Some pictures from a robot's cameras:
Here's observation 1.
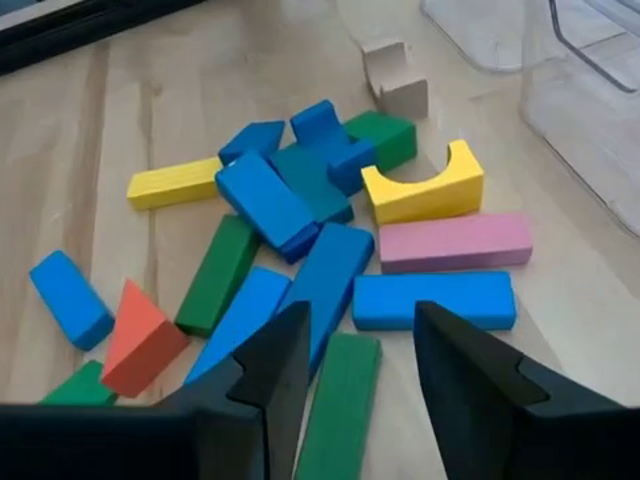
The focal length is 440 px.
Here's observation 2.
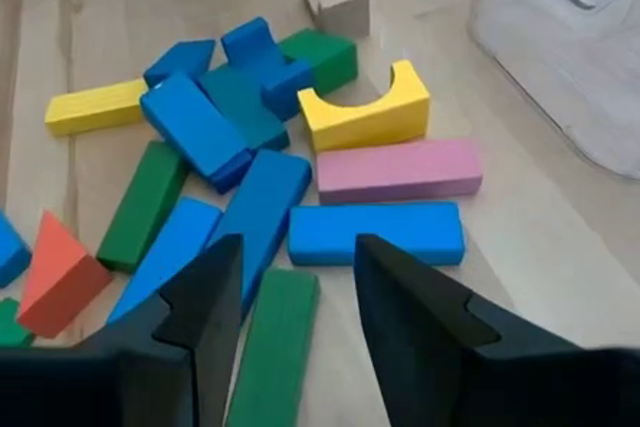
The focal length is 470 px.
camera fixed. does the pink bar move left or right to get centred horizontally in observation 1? left
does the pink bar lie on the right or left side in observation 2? right
